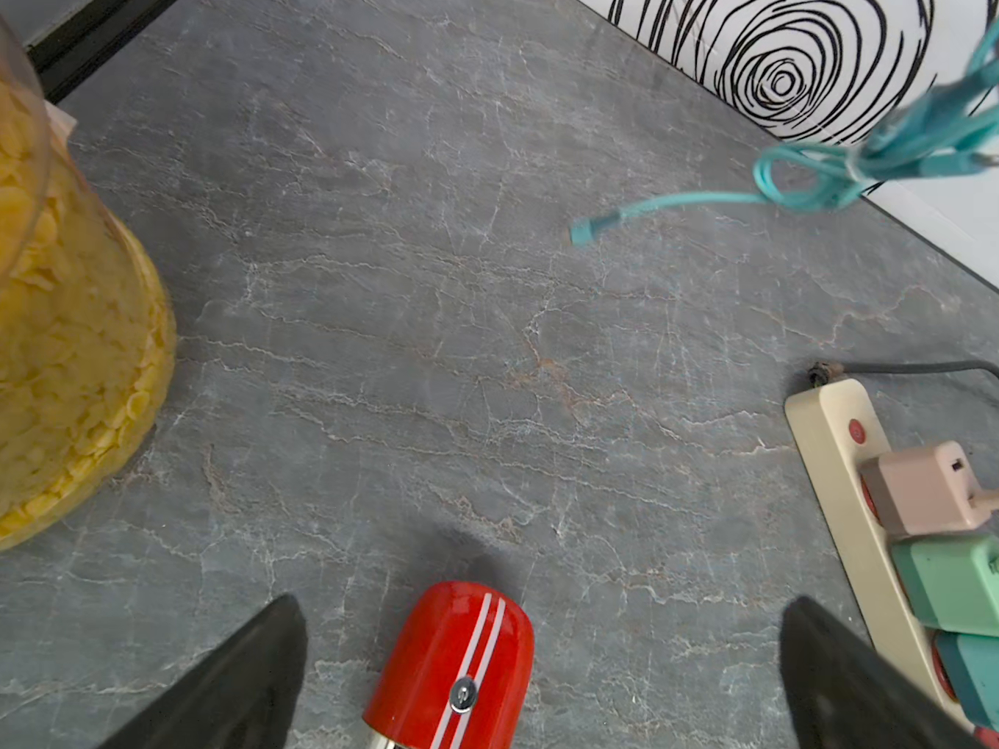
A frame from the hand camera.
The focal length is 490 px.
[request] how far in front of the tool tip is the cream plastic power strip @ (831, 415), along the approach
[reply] 7.5 inches.
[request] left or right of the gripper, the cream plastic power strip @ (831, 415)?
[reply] Right.
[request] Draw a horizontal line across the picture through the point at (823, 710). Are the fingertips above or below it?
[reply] Above.
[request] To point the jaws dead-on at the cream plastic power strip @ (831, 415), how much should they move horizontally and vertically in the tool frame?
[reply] Right 7.1 inches, then down 3.7 inches.
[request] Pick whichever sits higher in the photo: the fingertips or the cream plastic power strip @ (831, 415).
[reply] The cream plastic power strip @ (831, 415).
